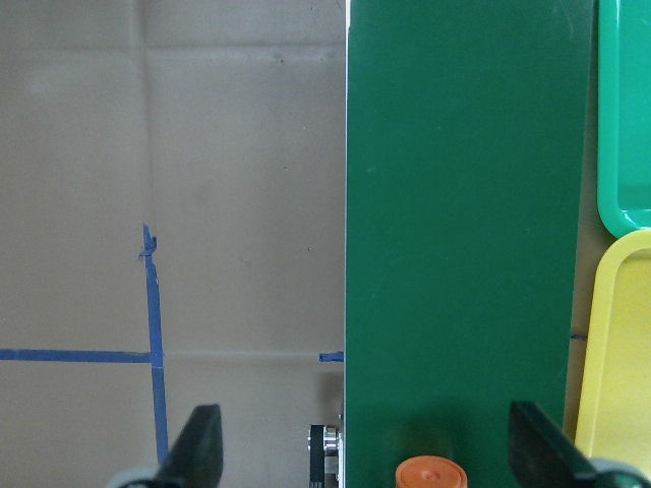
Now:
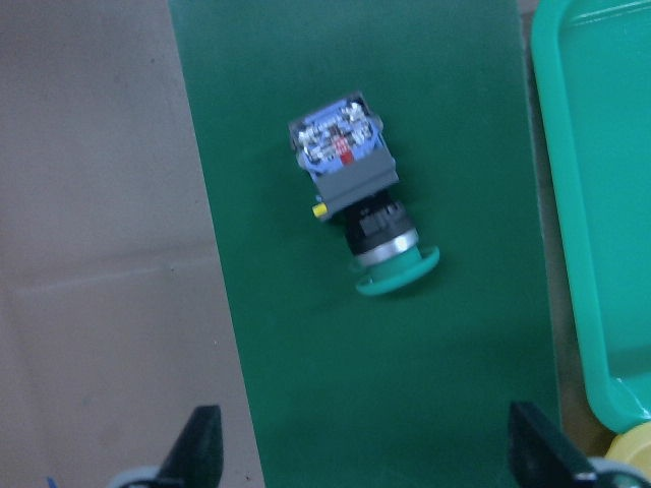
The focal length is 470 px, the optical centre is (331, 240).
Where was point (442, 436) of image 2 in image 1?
[489, 182]
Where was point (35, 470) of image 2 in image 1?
[135, 218]
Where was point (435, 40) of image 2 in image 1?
out of view
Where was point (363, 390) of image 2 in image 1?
[436, 135]
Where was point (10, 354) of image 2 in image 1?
[136, 115]
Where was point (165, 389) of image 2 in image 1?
[256, 164]
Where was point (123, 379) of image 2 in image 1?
[224, 150]
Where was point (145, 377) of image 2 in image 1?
[242, 151]
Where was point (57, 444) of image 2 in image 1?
[158, 198]
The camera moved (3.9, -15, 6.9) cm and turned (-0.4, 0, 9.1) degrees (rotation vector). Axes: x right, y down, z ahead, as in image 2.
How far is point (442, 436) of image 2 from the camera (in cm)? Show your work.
Match in image 1: (489, 182)
Lens distortion: small
With the camera's turn undone = (489, 182) rotated by (0.4, 0, -9.1) degrees = (478, 154)
Shift in y = 154 - 436 = -282 px
Pixels from centre = 154 - 240 = -86 px
Depth = (focal length * move down - pixels from centre * move ahead) / shift = (470 * (-15) - (-86) * 6.9) / (-282) = (-7050 - (-593.4)) / (-282) = -6456.6 / (-282) = 22.9 cm
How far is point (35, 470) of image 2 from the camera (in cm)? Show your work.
Match in image 1: (135, 218)
Lens distortion: small
With the camera's turn undone = (135, 218) rotated by (0.4, 0, -9.1) degrees = (134, 246)
Shift in y = 246 - 470 = -224 px
Pixels from centre = 246 - 240 = 6 px
Depth = (focal length * move down - pixels from centre * move ahead) / shift = (470 * (-15) - 6 * 6.9) / (-224) = (-7050 - 41.4) / (-224) = -7091.4 / (-224) = 31.7 cm
